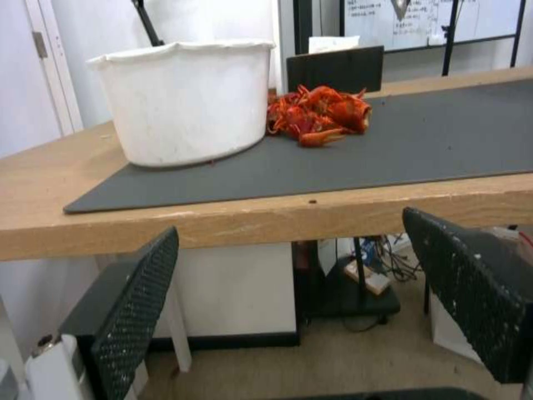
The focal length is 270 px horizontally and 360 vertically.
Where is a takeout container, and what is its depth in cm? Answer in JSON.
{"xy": [187, 101], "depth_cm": 26.5}
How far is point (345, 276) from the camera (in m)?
1.265
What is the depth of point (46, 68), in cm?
67.5
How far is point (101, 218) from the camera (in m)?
0.211
